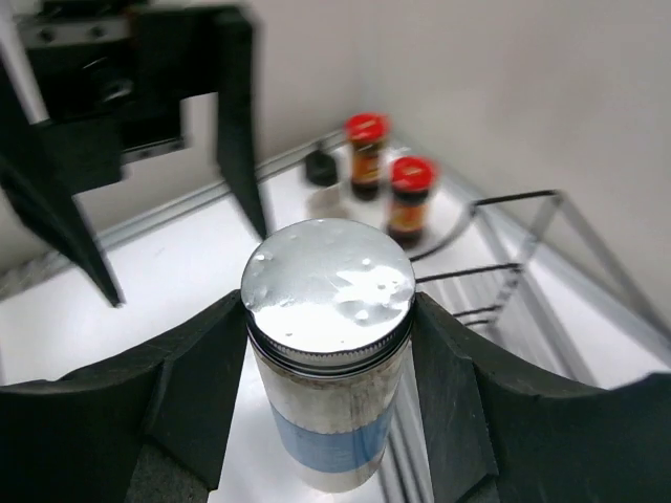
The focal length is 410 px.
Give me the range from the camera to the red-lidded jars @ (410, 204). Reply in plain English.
0.563 meters from the camera.
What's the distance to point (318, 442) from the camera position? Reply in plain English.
It's roughly 0.162 meters from the lens.
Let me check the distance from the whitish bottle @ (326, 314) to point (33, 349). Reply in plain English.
Approximately 0.606 meters.
